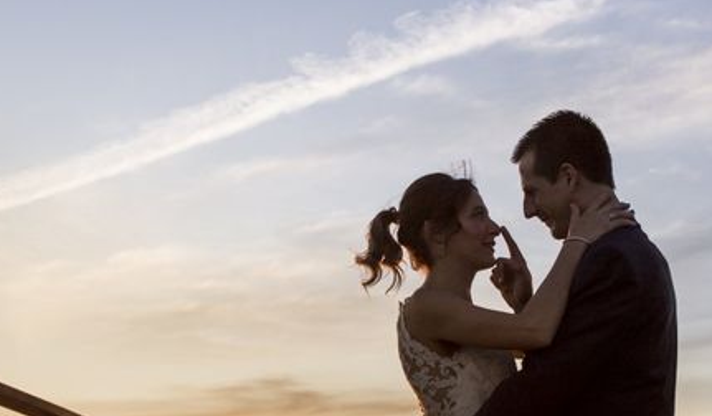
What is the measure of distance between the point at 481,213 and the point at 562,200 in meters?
0.60

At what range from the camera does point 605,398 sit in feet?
11.5

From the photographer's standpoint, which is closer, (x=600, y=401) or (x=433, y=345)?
(x=600, y=401)

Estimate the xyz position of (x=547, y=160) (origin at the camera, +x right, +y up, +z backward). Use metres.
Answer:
(0.50, 0.12, -3.81)

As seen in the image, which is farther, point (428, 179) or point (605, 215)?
point (428, 179)

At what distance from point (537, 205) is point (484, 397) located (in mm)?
680

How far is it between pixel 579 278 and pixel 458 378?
774 mm

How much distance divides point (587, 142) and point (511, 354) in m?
0.95

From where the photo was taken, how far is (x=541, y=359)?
3.59 meters

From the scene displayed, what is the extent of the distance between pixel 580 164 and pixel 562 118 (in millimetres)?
135

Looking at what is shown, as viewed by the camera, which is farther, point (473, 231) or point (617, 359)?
point (473, 231)

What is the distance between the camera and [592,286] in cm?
356

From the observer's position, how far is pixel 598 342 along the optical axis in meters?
3.50

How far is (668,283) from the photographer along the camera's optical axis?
365 centimetres

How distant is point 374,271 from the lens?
4.53 meters

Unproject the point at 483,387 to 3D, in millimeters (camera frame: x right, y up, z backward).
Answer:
(368, -518, -4242)

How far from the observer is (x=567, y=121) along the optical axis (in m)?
3.83

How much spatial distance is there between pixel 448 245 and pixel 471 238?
0.07 m

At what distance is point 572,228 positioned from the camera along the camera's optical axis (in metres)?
3.76

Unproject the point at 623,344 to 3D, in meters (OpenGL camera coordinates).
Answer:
(0.64, -0.33, -3.51)

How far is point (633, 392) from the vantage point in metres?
3.51
